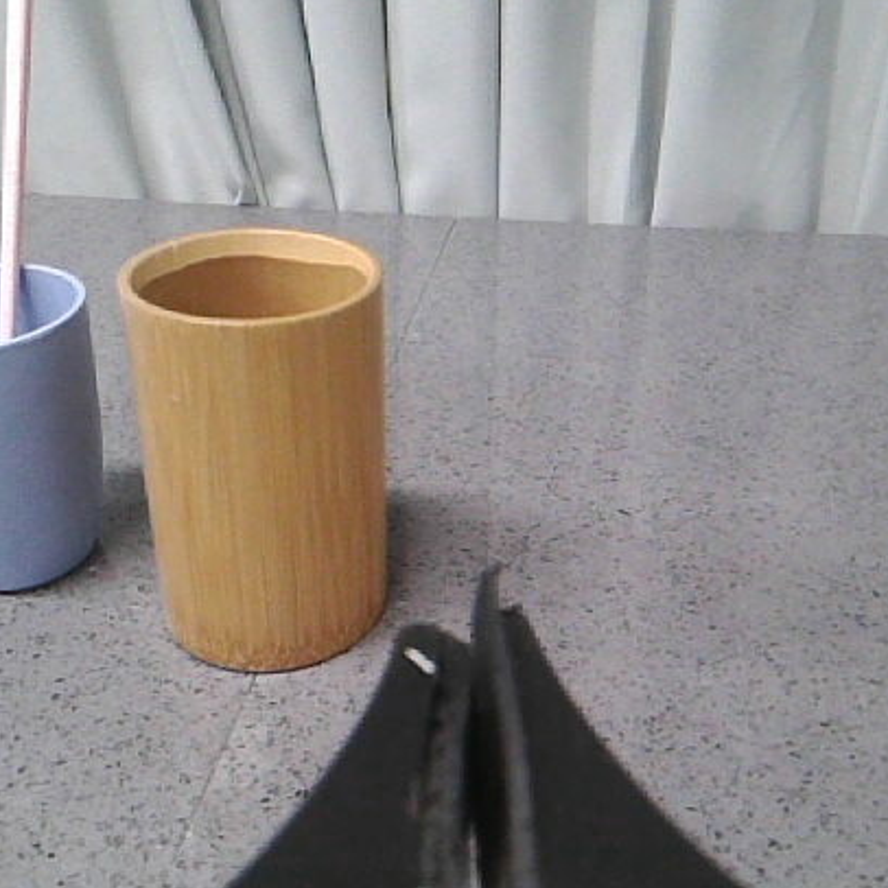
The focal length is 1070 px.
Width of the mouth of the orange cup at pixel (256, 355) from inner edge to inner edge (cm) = 7 centimeters
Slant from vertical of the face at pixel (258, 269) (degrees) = 5°
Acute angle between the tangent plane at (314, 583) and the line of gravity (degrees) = 1°
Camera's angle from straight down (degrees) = 59°
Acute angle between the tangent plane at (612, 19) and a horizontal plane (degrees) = 89°
